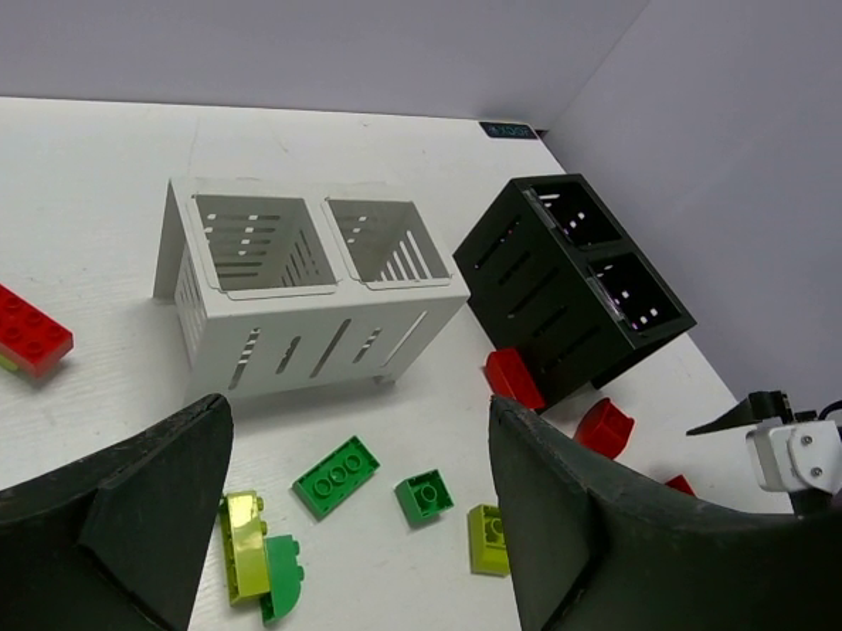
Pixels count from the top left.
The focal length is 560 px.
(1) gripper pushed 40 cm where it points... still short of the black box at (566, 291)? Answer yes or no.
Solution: No.
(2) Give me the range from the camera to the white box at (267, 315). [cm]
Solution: 32.3
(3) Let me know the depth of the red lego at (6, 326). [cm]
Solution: 34.8
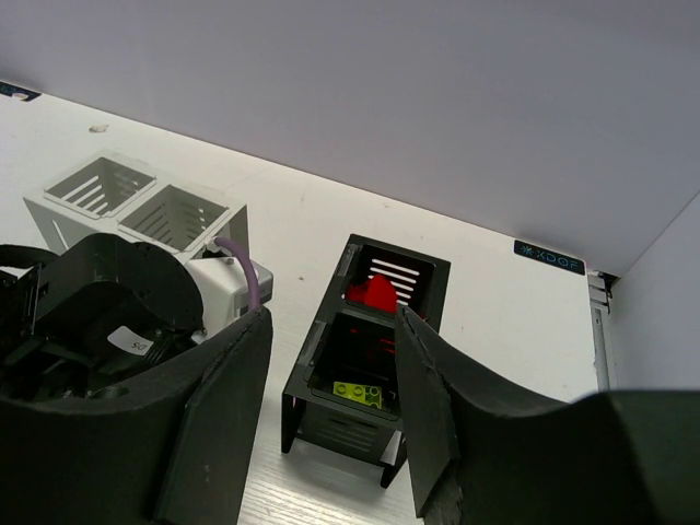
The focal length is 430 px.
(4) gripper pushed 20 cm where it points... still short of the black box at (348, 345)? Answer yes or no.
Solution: No.
